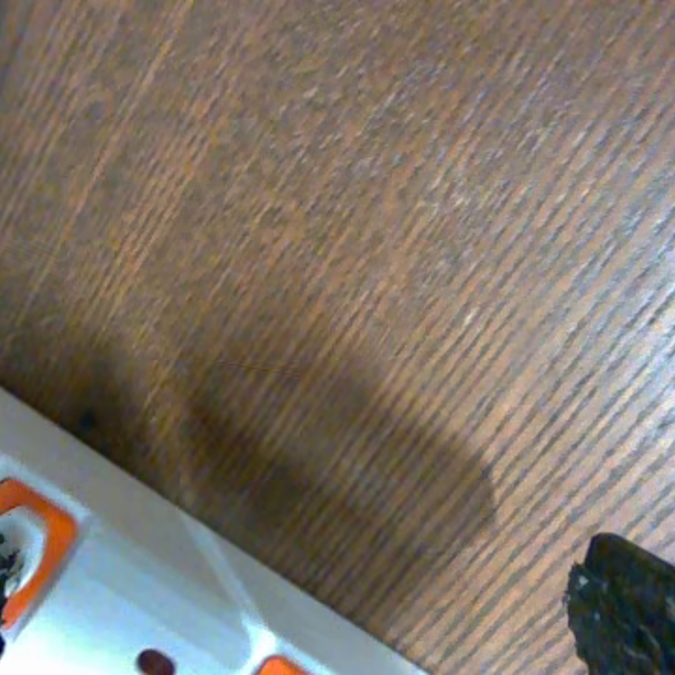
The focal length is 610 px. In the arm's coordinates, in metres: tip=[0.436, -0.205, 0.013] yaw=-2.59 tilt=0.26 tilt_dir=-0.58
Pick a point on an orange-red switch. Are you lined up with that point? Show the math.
Orange-red switch: pixel (23, 514)
Going straight down, the gripper lands at: (308, 490)
Offset right in the image ≈ -0.045 m
Offset up in the image ≈ 0.003 m
Image right, in the arm's axes = (cos(yaw), sin(yaw)) = (cos(-2.59), sin(-2.59)) = (-0.852, -0.524)
Image up, in the arm's axes = (-sin(yaw), cos(yaw)) = (0.524, -0.852)
Move = offset right × image right + offset up × image up = -0.045 × (-0.852, -0.524) + 0.003 × (0.524, -0.852) = (0.040, 0.021) m
New position = tip + move = (0.436, -0.205) + (0.040, 0.021) = (0.476, -0.184) m
Length of the move = √(0.040² + 0.021²) = 0.045 m
Lined up (within 0.02 m)? 0.045 ≥ 0.02, so no
